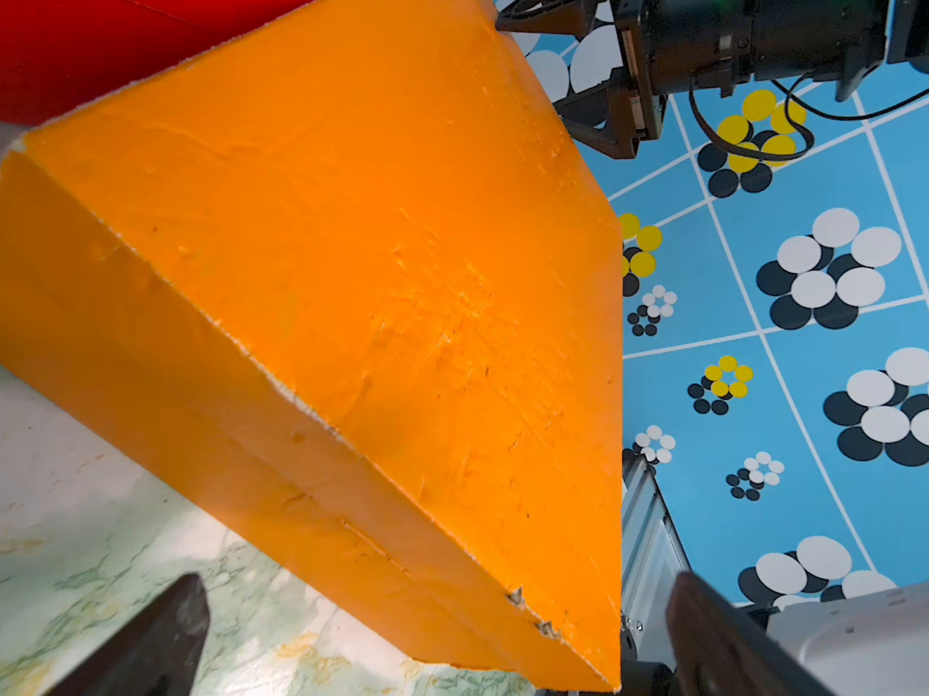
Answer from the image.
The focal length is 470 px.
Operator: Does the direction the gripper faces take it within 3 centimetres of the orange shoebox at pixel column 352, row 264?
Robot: no
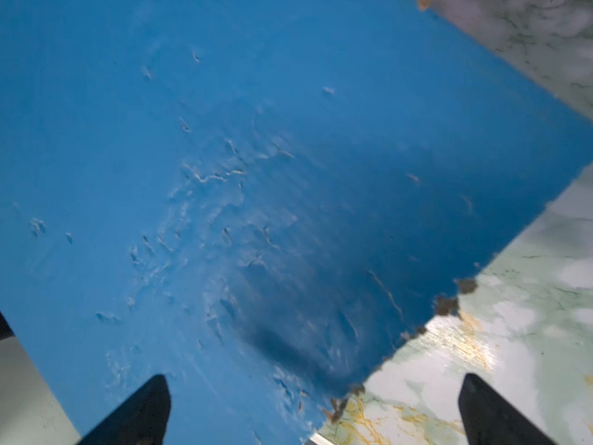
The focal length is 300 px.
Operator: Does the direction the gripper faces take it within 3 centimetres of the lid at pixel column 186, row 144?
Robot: no
